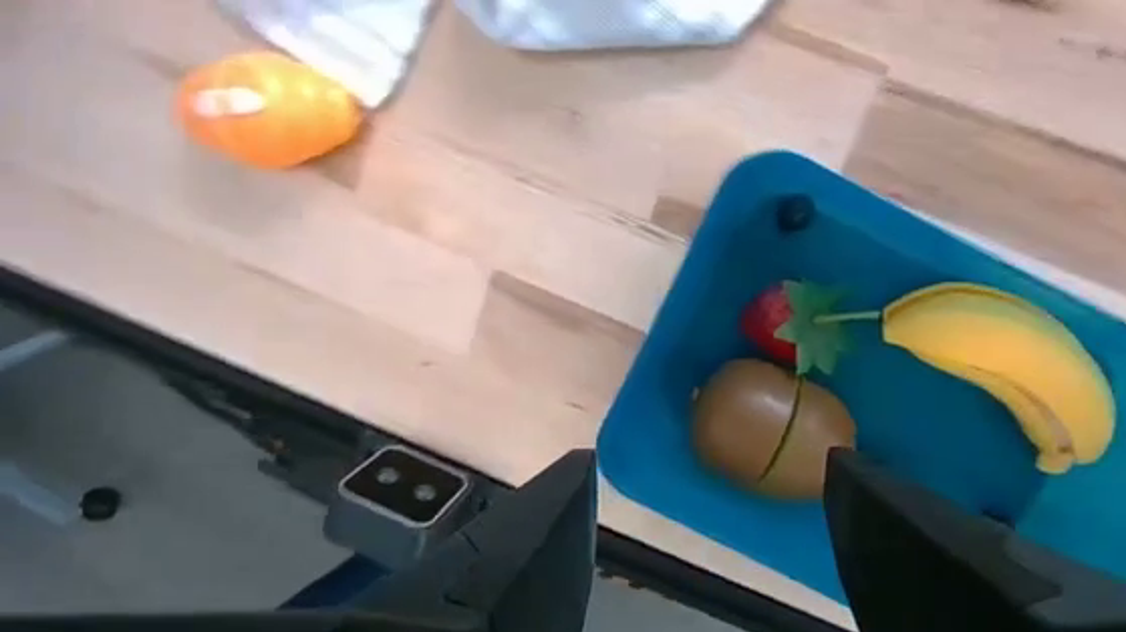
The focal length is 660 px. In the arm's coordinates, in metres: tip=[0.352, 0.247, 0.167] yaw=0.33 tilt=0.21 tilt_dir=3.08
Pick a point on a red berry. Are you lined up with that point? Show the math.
Red berry: pixel (772, 321)
Going straight down, the gripper lands at: (763, 306)
Offset right in the image ≈ 0.003 m
Offset up in the image ≈ -0.005 m
Image right, in the arm's axes = (cos(yaw), sin(yaw)) = (cos(0.33), sin(0.33)) = (0.946, 0.324)
Image up, in the arm's axes = (-sin(yaw), cos(yaw)) = (-0.324, 0.946)
Move = offset right · image right + offset up · image up = 0.003 · (0.946, 0.324) + (-0.005) · (-0.324, 0.946) = (0.004, -0.004) m
Goal = tip + move = (0.352, 0.247) + (0.004, -0.004) = (0.356, 0.243) m
Distance to move = √(0.004² + (-0.004)²) = 0.006 m
Lined up (within 0.02 m)? 0.006 < 0.02, so yes
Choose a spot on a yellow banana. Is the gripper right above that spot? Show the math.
Yellow banana: pixel (1002, 361)
Going straight down, the gripper lands at: (763, 306)
Offset right in the image ≈ 0.085 m
Offset up in the image ≈ -0.015 m
Image right, in the arm's axes = (cos(yaw), sin(yaw)) = (cos(0.33), sin(0.33)) = (0.946, 0.324)
Image up, in the arm's axes = (-sin(yaw), cos(yaw)) = (-0.324, 0.946)
Move = offset right · image right + offset up · image up = 0.085 · (0.946, 0.324) + (-0.015) · (-0.324, 0.946) = (0.085, 0.013) m
Goal = tip + move = (0.352, 0.247) + (0.085, 0.013) = (0.437, 0.260) m
Distance to move = √(0.085² + 0.013²) = 0.086 m
Lined up (within 0.02 m)? 0.086 ≥ 0.02, so no
